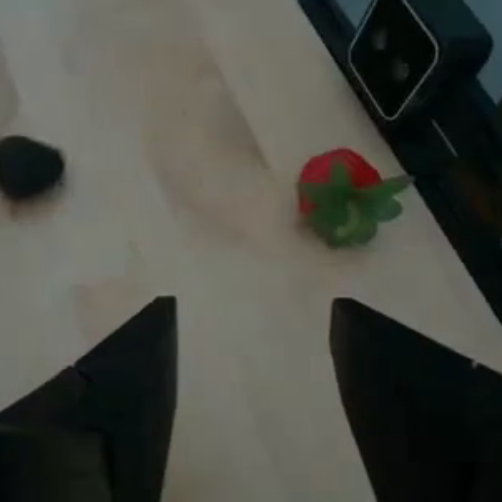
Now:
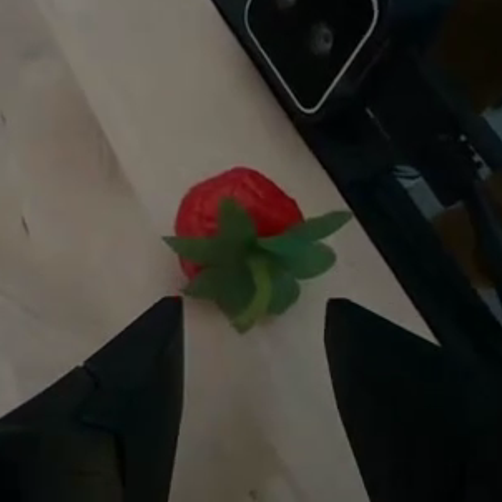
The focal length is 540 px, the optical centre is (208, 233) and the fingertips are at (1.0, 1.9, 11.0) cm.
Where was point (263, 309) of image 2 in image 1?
[352, 236]
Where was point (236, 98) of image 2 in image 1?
[338, 110]
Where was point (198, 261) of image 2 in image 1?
[313, 202]
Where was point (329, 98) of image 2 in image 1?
[404, 110]
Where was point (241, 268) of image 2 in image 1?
[341, 206]
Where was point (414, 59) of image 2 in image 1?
[463, 85]
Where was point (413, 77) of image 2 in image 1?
[461, 97]
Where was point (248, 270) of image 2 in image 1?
[345, 207]
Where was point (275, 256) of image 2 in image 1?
[361, 200]
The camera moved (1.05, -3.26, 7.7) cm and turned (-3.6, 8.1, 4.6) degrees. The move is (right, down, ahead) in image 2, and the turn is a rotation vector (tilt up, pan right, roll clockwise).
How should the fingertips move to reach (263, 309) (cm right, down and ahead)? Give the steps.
Match in image 1: (352, 236)
Lens distortion: small
Without the rotation = (352, 236) rotated by (3.6, -8.1, -4.6) degrees = (271, 194)
Parallax in y = 194 − 309 = -115 px
Pixels from centre = 194 − 233 = -39 px
Depth = (focal length × move down − pixels from centre × move ahead) / parallax = (540 × (-3.26) − (-39) × 7.7) / (-115) = (-1760.4 − (-300.3)) / (-115) = -1460.1 / (-115) = 12.7 cm
Right of the camera = (x − centre x) × depth / focal length = (263 − 208) × 12.7 / 540 = 1.3 cm
Down from the camera = (y − centre y) × depth / focal length = (309 − 233) × 12.7 / 540 = 1.8 cm
Offset = (right, down, depth) − fingertips = (1.3, 1.8, 12.7) − (1.0, 1.9, 11.0) = (0.3, -0.1, 1.7) cm
Between the fingers? no
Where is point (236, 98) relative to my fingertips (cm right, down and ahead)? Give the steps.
Match in image 1: (338, 110)
Lens distortion: small
Without the rotation = (338, 110) rotated by (3.6, -8.1, -4.6) degrees = (249, 70)
Parallax in y = 70 − 98 = -28 px
Pixels from centre = 70 − 233 = -163 px
Depth = (focal length × move down − pixels from centre × move ahead) / parallax = (540 × (-3.26) − (-163) × 7.7) / (-28) = (-1760.4 − (-1255.1)) / (-28) = -505.3 / (-28) = 18.0 cm
Right of the camera = (x − centre x) × depth / focal length = (236 − 208) × 18.0 / 540 = 0.9 cm
Down from the camera = (y − centre y) × depth / focal length = (98 − 233) × 18.0 / 540 = -4.5 cm
Offset = (right, down, depth) − fingertips = (0.9, -4.5, 18.0) − (1.0, 1.9, 11.0) = (-0.1, -6.4, 7.0) cm
Between the fingers? no
